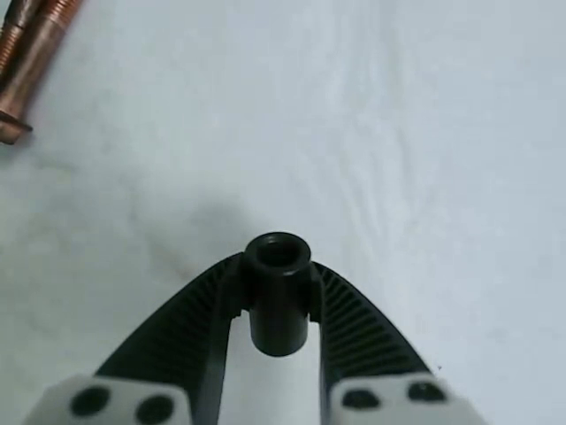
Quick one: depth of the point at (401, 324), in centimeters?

15.2 cm

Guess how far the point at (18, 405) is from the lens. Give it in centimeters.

14.6 cm

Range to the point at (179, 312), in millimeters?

100 mm

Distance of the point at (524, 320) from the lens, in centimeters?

15.4 cm

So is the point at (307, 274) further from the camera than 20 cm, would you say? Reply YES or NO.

NO

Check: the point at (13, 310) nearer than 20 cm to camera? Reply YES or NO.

YES

